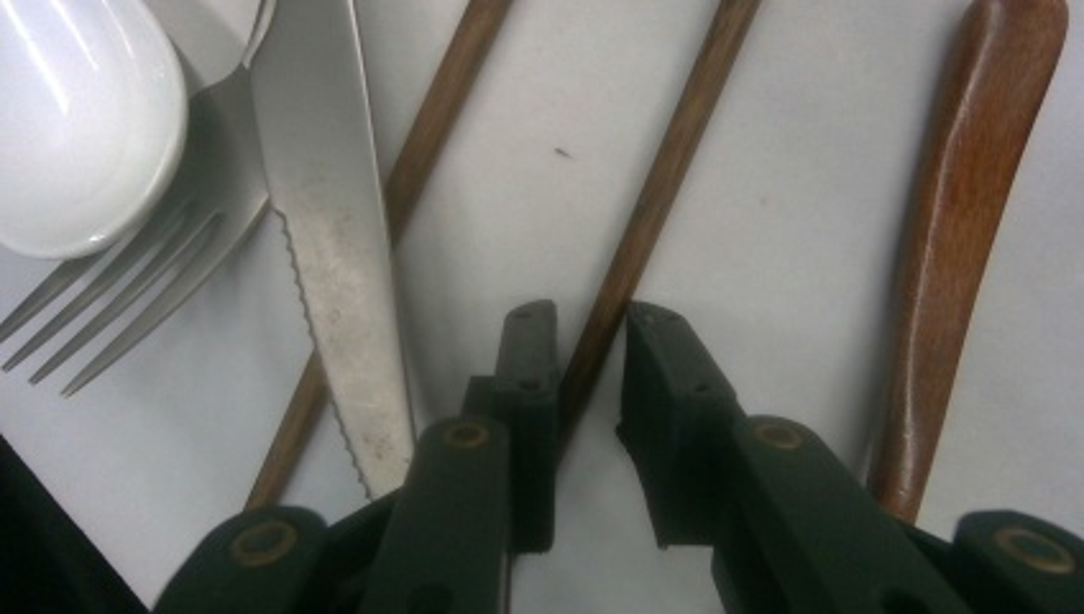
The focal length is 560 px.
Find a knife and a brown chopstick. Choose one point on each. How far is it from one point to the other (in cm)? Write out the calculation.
Knife: pixel (336, 257), depth: about 9.4 cm
Brown chopstick: pixel (665, 175), depth: about 10.6 cm
Offset across the image: about 6.1 cm
Depth offset = 10.6 - 9.4 = 1.2 cm
Total distance = sqrt(offset across the image^2 + depth offset^2) = sqrt(6.1^2 + 1.2^2) = 6.2 cm
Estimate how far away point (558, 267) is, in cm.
10.9
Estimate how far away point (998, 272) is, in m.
0.106
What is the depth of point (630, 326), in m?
0.090
